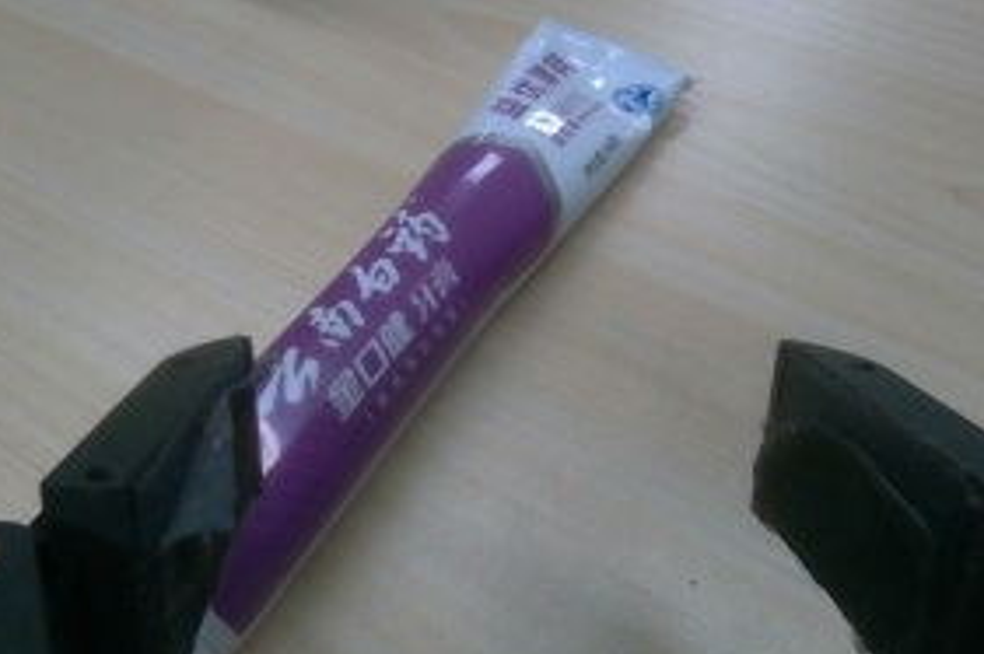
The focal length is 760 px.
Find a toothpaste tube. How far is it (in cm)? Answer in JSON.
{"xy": [569, 117], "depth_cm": 17.6}
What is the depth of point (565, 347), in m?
0.166
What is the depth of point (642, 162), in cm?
19.6
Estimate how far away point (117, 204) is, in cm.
19.3
